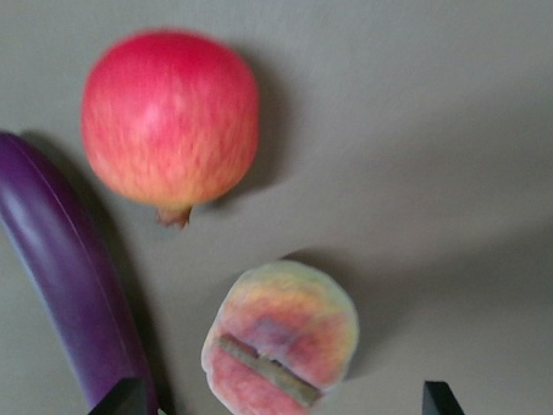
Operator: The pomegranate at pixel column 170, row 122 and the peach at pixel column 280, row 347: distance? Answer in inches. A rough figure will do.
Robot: Roughly 4 inches.
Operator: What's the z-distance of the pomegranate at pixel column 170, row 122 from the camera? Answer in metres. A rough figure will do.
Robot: 0.18 metres.
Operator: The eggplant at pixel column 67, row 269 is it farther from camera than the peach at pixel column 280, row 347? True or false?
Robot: true
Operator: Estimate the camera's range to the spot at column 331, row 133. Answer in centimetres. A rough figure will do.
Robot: 24 centimetres from the camera.
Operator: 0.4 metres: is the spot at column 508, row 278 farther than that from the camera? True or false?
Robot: false
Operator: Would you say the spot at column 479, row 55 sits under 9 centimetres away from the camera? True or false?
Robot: false
